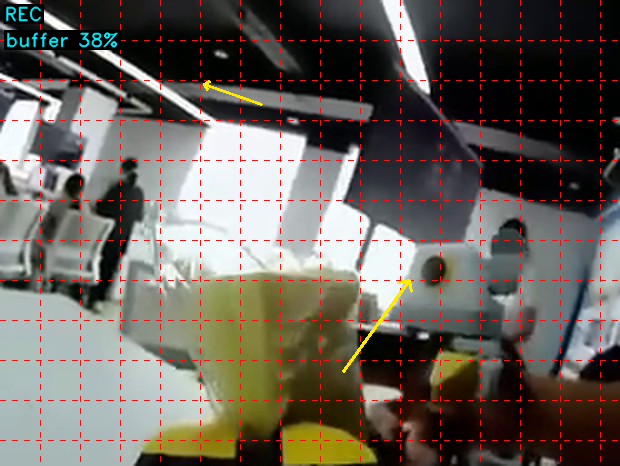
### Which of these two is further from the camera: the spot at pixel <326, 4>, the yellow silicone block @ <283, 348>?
The spot at pixel <326, 4>

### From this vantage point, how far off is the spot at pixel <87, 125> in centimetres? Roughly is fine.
About 509cm

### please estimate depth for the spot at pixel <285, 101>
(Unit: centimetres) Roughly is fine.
About 425cm

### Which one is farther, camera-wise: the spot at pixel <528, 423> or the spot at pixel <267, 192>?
The spot at pixel <267, 192>

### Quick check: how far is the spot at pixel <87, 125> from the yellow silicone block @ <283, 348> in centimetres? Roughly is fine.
About 604cm

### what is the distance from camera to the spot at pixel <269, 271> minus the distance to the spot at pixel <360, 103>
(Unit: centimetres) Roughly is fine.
About -382cm

